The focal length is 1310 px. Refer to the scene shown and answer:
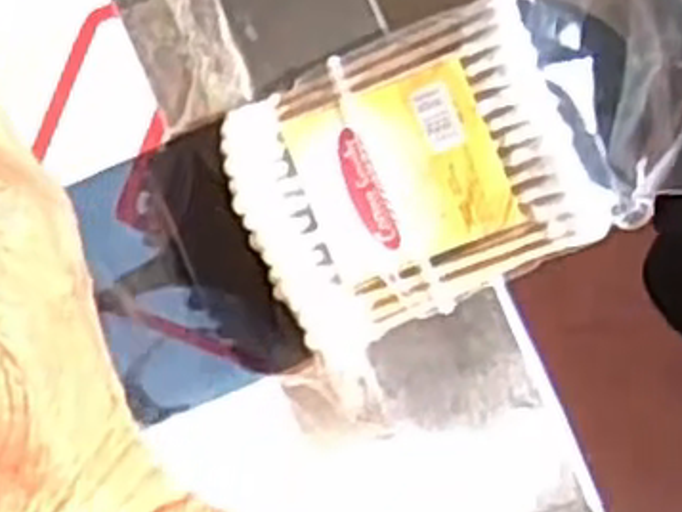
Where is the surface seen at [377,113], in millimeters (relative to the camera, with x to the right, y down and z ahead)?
(8, -32, 298)

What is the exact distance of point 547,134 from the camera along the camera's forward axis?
0.290m

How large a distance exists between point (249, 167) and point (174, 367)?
5.2 centimetres

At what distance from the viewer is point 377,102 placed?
0.298 meters

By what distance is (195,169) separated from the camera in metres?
0.316

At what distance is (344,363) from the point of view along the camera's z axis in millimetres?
313

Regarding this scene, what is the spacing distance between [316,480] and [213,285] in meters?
0.052

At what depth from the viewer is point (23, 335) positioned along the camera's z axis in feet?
0.813

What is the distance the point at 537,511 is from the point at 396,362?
4.9cm

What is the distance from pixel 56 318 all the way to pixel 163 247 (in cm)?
6.4

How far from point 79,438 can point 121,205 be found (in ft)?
0.247

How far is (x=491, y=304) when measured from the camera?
1.027ft

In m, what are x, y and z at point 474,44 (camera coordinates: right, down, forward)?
(0.030, -0.048, 0.296)

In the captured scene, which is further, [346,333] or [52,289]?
[346,333]

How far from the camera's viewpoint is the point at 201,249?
1.041 feet

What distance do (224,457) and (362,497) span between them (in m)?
0.034

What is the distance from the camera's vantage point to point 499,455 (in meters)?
0.315

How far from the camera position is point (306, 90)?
1.003 ft

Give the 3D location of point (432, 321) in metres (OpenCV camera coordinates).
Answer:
(0.022, 0.016, 0.314)
